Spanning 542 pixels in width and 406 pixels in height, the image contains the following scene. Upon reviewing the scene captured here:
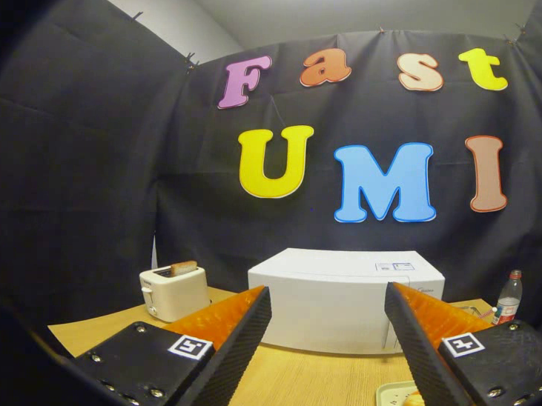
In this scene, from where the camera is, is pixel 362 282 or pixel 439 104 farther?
pixel 439 104

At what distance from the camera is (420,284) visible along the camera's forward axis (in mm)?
360

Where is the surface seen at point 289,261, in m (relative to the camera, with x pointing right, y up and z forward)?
(0.041, -0.165, 0.580)

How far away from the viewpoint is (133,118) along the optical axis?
946mm

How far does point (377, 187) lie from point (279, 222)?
1.216 ft

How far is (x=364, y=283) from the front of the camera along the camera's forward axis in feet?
1.31

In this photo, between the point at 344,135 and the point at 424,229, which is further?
the point at 344,135

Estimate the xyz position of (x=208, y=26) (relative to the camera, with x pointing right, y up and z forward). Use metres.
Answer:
(-0.768, 1.929, 1.719)

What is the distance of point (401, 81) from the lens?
0.72 m

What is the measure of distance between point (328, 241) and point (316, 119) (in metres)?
0.52

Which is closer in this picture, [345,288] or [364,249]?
[345,288]

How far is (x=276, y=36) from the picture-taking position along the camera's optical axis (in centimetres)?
202.2

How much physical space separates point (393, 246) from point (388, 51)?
923 mm

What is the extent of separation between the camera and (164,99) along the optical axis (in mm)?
1079

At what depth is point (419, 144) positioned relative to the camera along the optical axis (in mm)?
682

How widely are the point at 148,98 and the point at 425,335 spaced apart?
4.340ft

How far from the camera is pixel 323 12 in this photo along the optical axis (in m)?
1.54

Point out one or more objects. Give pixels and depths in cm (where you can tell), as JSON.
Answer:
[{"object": "microwave", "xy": [329, 304], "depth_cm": 42.4}, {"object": "bench", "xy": [307, 390]}, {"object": "food", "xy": [414, 404]}]
